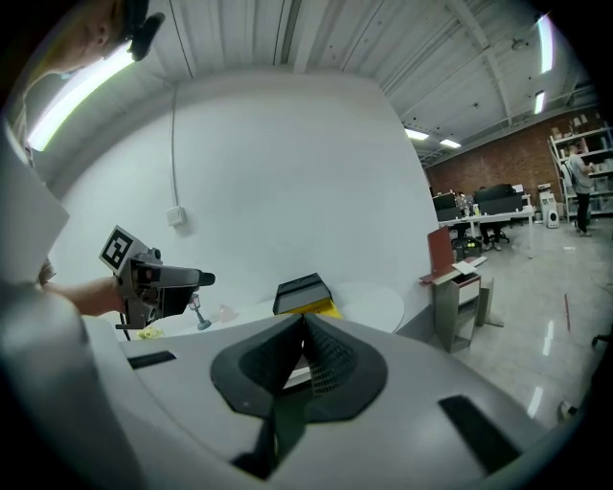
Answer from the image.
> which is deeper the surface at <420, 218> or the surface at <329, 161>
The surface at <420, 218>
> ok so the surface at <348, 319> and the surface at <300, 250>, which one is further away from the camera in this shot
The surface at <300, 250>
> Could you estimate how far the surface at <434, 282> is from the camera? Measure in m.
0.859 m
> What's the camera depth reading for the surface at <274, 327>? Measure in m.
0.078 m
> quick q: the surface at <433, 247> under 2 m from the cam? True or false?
True
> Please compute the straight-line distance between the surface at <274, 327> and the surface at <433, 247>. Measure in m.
1.581 m
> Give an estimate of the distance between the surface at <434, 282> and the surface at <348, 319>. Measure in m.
0.930 m
